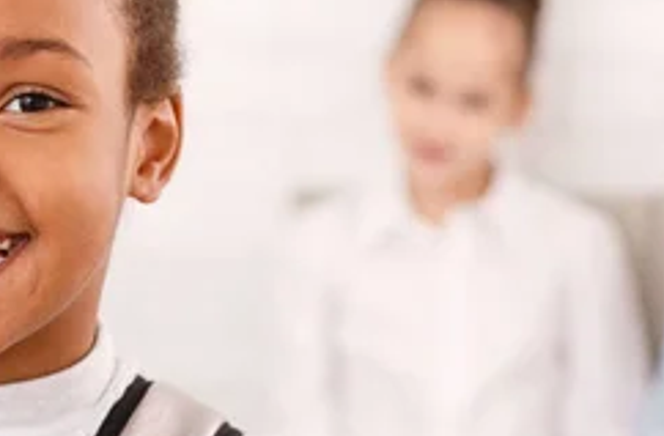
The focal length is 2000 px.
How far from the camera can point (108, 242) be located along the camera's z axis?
0.56 meters

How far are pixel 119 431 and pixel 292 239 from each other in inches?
42.3

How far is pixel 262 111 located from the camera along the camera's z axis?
175cm

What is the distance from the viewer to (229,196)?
174cm

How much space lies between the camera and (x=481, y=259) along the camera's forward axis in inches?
64.3

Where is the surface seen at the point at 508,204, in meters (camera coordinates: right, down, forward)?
(0.14, -0.01, 1.65)

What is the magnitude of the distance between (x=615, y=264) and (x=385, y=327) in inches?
7.7

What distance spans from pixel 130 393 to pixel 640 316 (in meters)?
1.14

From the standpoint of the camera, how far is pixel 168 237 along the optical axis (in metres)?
1.74

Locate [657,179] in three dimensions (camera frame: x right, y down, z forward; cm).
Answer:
(29, -3, 178)

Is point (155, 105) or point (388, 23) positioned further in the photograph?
point (388, 23)

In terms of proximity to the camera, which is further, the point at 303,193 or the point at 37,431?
the point at 303,193

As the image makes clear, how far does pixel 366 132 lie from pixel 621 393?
13.2 inches

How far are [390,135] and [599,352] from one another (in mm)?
292

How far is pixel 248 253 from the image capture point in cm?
176

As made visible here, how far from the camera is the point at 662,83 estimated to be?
5.81ft

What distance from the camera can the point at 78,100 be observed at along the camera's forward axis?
1.77 feet

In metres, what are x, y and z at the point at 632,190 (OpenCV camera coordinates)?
(0.26, -0.02, 1.78)

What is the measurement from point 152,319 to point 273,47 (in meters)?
0.26

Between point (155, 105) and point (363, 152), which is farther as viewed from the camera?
point (363, 152)

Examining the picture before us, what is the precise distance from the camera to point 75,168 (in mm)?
533
